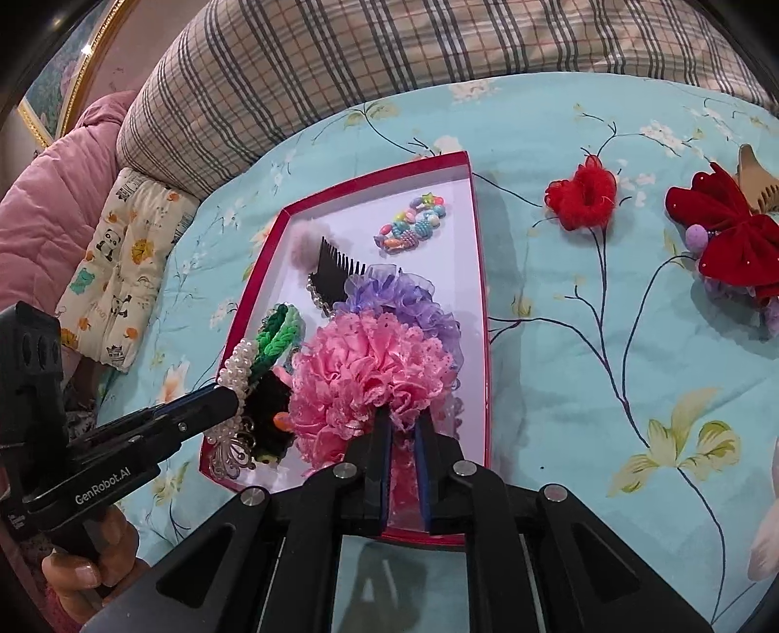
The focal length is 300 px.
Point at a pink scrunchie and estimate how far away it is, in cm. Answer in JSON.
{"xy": [361, 363], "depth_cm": 11.3}
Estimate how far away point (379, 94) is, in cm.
32.2
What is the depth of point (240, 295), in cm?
31.0
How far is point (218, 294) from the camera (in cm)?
34.1
